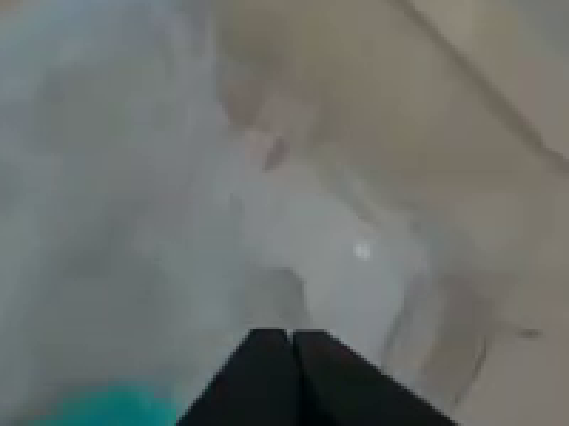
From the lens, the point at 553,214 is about 10.5 in away.
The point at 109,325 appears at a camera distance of 9.4 in.
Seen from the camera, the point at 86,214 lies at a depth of 9.4 in.
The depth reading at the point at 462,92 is 10.3 in.
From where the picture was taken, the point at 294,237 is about 9.9 in away.
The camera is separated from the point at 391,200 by 10.1 in.
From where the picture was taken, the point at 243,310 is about 9.7 in away.
